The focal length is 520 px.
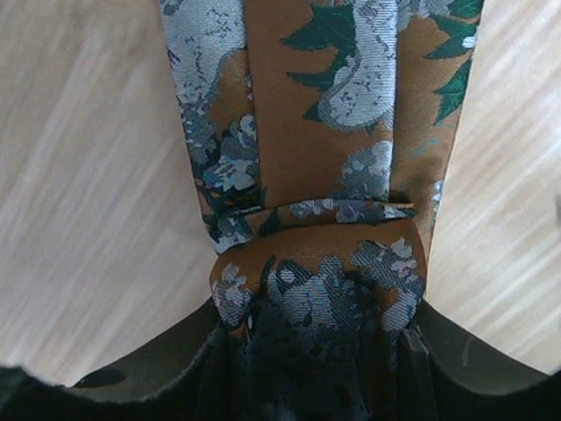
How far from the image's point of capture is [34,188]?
13.6 centimetres

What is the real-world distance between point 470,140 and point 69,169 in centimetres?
10.4

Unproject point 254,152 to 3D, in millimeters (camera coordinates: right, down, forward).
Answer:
(-6, -13, 114)

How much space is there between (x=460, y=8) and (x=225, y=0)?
0.149 ft

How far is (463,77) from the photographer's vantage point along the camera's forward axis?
10.5 centimetres

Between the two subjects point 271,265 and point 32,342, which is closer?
point 271,265

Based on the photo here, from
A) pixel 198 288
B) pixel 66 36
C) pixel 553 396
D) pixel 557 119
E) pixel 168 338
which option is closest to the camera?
pixel 553 396

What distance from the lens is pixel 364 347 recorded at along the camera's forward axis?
4.18 inches

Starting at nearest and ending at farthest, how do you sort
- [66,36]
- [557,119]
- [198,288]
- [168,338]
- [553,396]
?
1. [553,396]
2. [168,338]
3. [66,36]
4. [557,119]
5. [198,288]

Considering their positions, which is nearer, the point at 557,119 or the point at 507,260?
the point at 557,119

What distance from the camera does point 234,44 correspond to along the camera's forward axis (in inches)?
4.07

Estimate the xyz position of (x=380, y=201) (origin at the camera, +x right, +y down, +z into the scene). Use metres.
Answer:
(0.023, -0.002, 0.115)

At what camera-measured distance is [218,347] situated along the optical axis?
0.284 ft

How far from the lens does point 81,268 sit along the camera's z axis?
0.155 meters

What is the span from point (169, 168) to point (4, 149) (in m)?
0.038

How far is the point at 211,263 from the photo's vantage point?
0.157m

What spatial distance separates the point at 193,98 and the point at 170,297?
0.250 ft

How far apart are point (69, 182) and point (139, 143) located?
22 mm

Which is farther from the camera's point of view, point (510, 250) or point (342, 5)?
point (510, 250)

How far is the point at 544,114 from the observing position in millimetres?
132

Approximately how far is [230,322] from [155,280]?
0.068 m

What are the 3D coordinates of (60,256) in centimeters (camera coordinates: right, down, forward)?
(-6.1, 1.3, 15.1)

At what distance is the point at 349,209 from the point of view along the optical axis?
0.374ft
